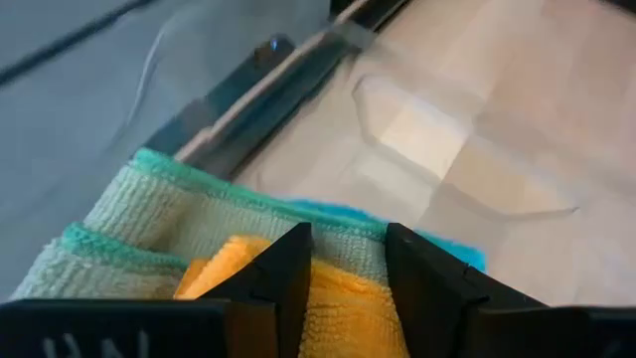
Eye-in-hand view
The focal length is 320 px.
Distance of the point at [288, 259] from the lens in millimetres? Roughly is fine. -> It's roughly 76 millimeters from the lens.
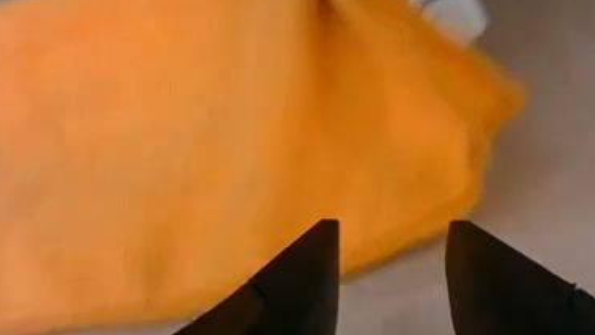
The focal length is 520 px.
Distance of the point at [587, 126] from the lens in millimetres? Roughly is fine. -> It's roughly 142 millimeters from the lens.
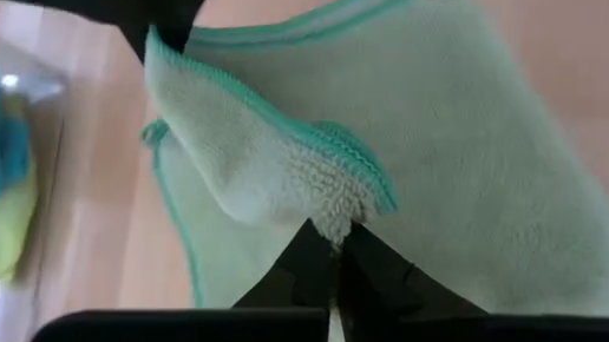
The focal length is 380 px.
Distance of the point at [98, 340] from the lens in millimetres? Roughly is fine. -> It's roughly 34 millimeters from the lens.
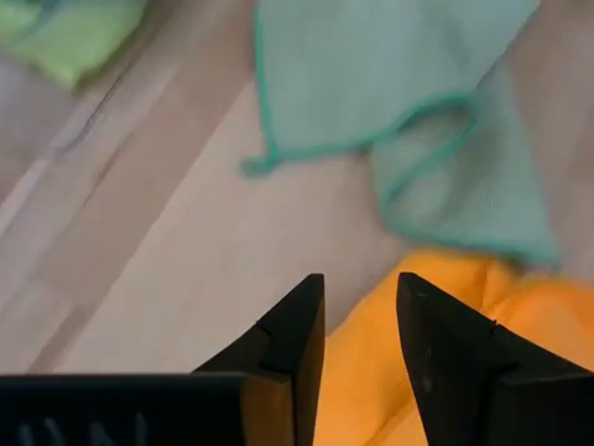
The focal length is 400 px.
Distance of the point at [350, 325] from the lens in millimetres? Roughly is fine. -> It's roughly 245 millimeters from the lens.
